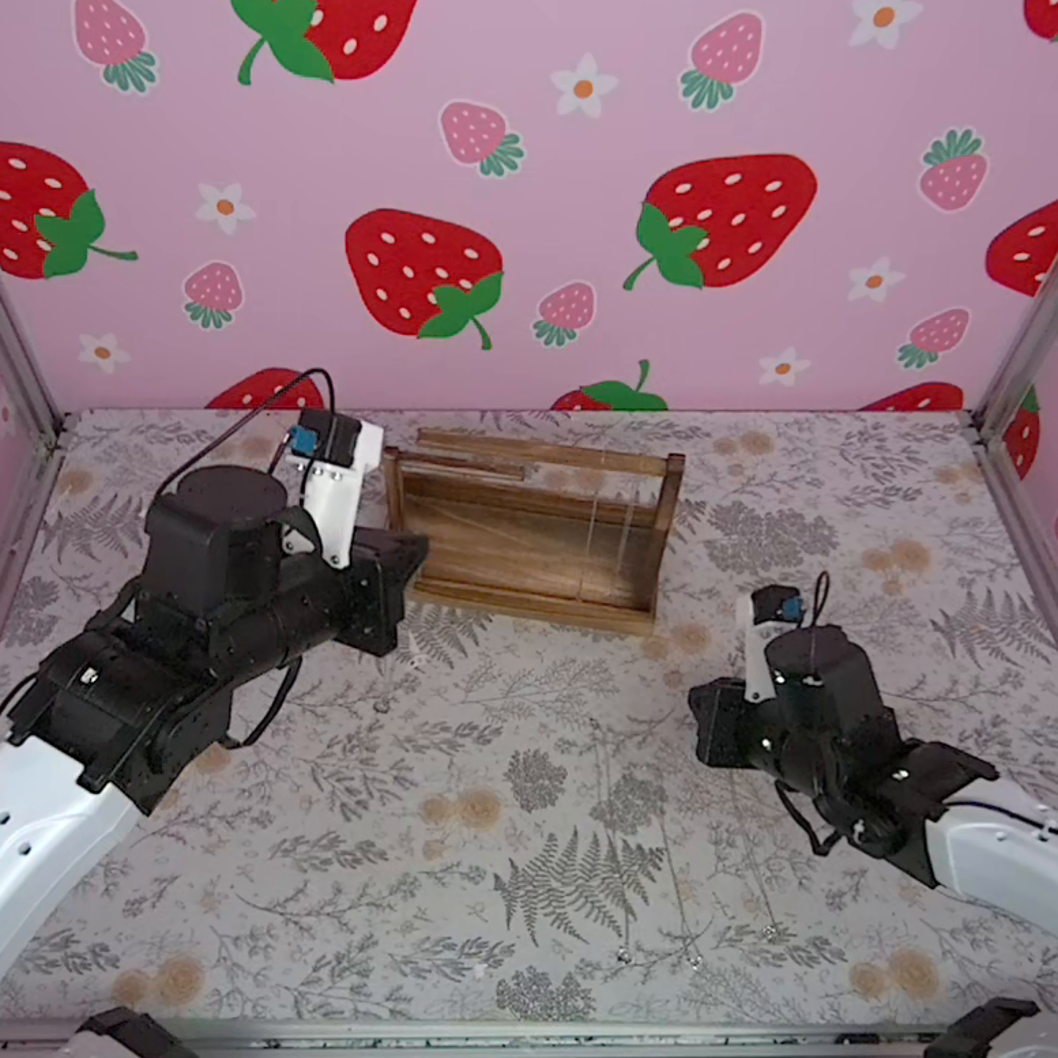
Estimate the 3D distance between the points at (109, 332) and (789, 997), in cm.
99.1
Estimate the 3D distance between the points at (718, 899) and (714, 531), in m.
0.417
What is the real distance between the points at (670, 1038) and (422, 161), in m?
0.843
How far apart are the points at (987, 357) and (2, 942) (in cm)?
120.5
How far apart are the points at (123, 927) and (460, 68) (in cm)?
83.9
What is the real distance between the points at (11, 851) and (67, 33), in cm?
77.5
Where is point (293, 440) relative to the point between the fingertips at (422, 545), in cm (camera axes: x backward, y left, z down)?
11.9, 7.0, -6.5
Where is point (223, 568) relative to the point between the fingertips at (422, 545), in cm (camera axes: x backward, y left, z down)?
19.3, 9.2, 0.5
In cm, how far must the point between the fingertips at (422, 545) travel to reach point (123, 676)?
25.8
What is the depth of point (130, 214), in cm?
106.3
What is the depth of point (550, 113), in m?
0.974
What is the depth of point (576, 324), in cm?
118.2
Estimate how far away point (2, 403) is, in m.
1.191
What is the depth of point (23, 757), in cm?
46.5
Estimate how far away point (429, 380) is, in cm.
123.3
